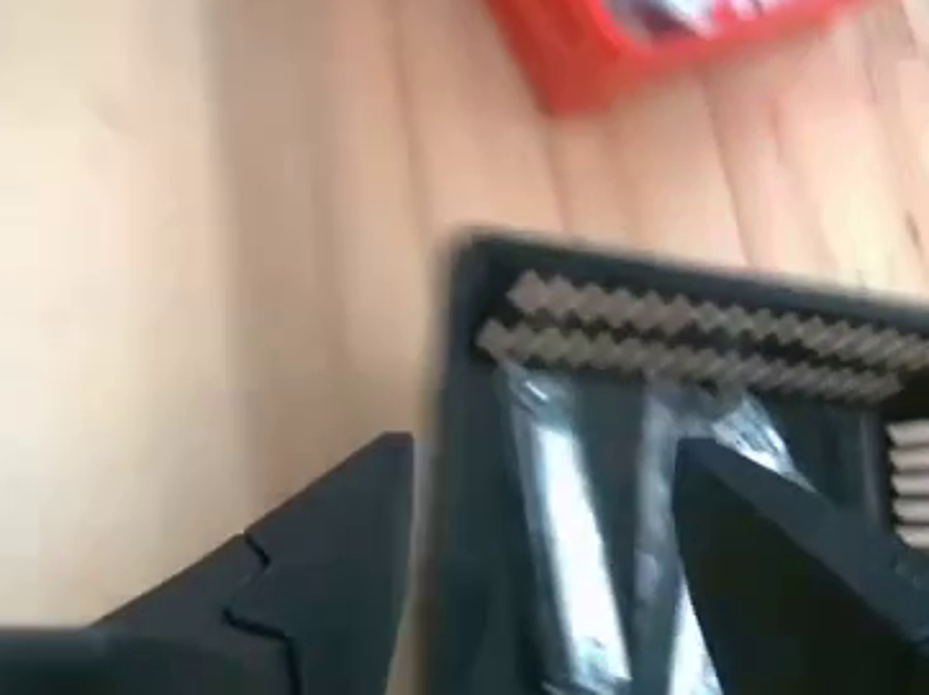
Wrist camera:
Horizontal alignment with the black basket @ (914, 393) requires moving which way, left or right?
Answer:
right
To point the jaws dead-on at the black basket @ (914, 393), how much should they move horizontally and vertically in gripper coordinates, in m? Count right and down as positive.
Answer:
(0.101, 0.037)
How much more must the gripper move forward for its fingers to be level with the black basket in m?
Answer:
0.099
